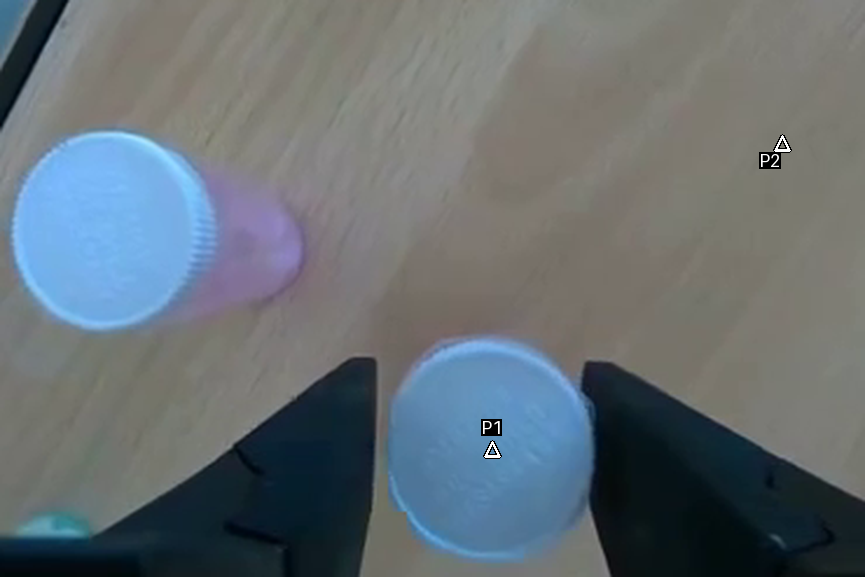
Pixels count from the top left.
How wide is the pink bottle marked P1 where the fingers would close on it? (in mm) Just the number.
24

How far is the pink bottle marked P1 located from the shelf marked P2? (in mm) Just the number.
96

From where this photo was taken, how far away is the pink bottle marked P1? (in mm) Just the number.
90

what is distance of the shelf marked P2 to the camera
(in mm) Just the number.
147

